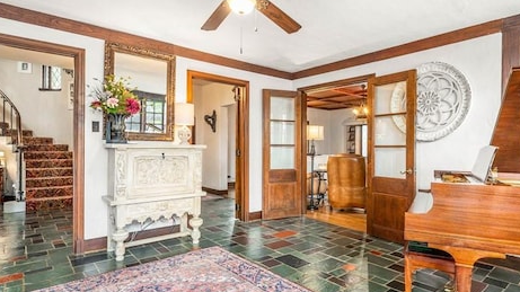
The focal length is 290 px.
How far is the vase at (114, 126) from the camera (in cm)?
344.7
